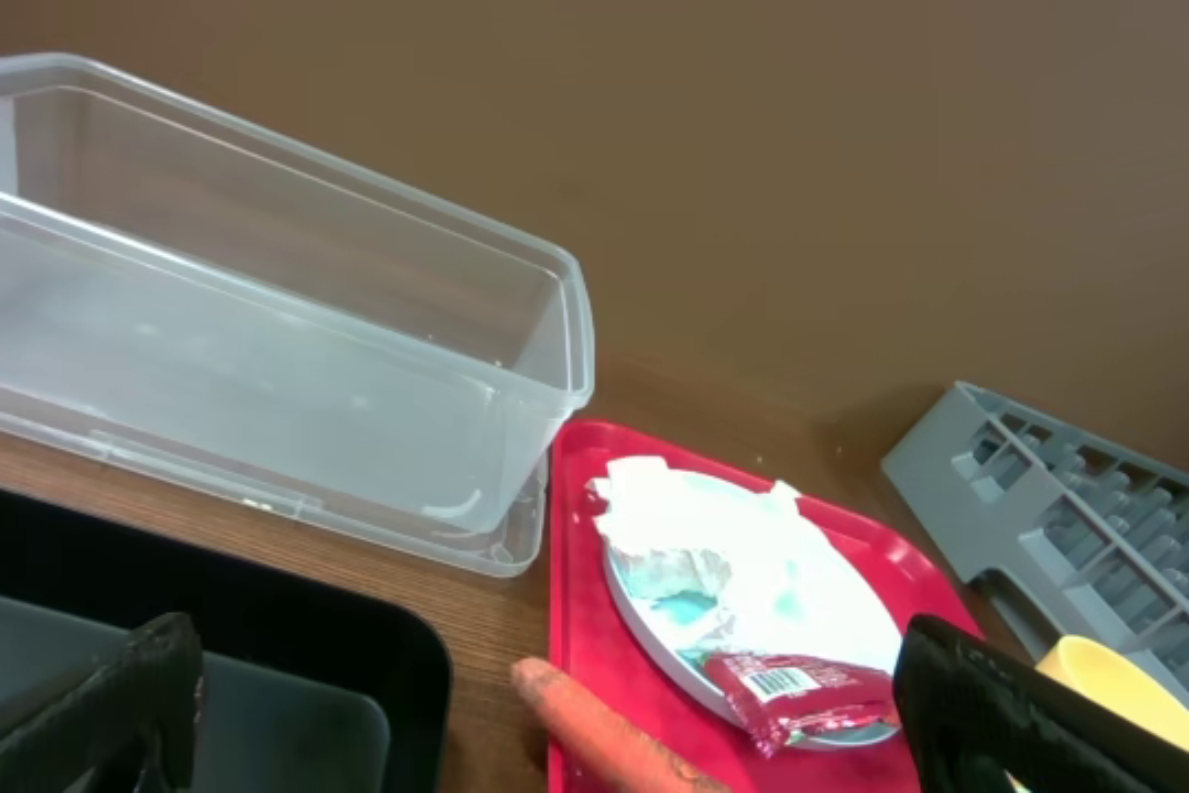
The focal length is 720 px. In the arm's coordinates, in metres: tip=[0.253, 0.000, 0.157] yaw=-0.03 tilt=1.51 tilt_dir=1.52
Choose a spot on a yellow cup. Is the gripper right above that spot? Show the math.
Yellow cup: at (1080, 661)
Going straight down, the gripper lands: below the picture
Offset right in the picture ≈ 0.304 m
Offset up in the picture ≈ 0.163 m
Picture right, in the arm's axes = (cos(yaw), sin(yaw)) = (cos(-0.03), sin(-0.03)) = (1.000, -0.030)
Picture up, in the arm's axes = (-sin(yaw), cos(yaw)) = (0.030, 1.000)
Move = offset right * picture right + offset up * picture up = 0.304 * (1.000, -0.030) + 0.163 * (0.030, 1.000) = (0.309, 0.154) m
New position = tip + move = (0.253, 0.000) + (0.309, 0.154) = (0.562, 0.154) m
Length of the move = sqrt(0.309^2 + 0.154^2) = 0.345 m
Lined up (within 0.02 m)? 0.345 >= 0.02, so no
